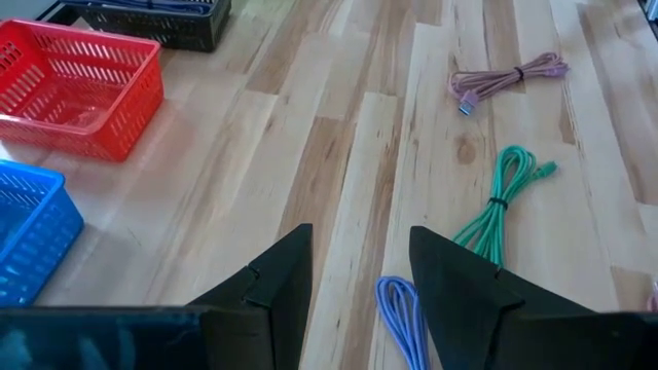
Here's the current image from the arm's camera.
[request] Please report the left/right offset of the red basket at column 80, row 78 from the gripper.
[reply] Left by 10.7 inches
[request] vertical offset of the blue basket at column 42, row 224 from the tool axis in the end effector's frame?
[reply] Down by 1.7 inches
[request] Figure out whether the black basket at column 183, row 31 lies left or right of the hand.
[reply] Left
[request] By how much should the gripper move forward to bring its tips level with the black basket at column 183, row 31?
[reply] Roughly 11.7 inches
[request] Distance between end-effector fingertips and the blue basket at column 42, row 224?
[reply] Roughly 9.0 inches
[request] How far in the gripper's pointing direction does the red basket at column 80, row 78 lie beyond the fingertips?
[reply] Roughly 10.3 inches
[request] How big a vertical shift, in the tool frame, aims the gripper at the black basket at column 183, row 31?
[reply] Up by 3.7 inches
